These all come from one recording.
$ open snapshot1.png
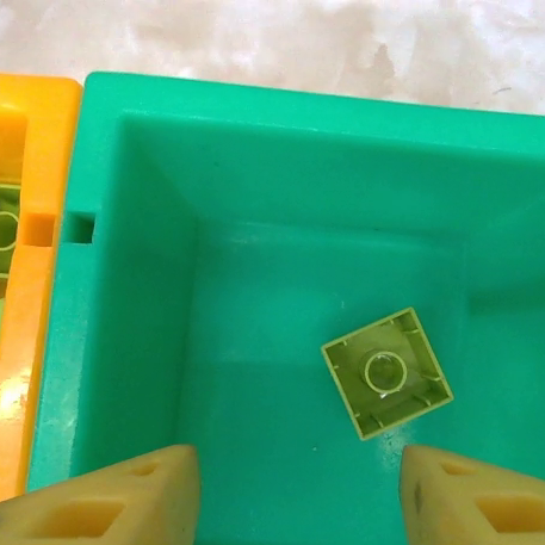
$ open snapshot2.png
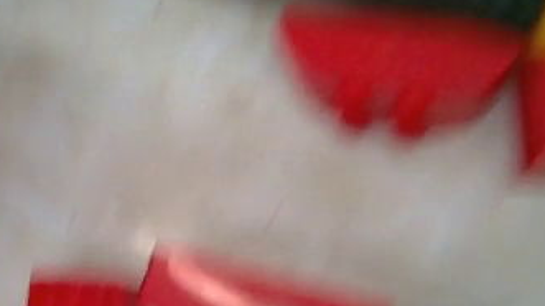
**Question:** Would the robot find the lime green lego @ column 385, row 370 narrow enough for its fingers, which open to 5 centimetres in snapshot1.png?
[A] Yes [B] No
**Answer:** A

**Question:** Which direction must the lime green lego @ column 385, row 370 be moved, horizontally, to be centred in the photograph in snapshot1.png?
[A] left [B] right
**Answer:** A

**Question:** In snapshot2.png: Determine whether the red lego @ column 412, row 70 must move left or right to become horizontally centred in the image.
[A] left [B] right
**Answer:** A

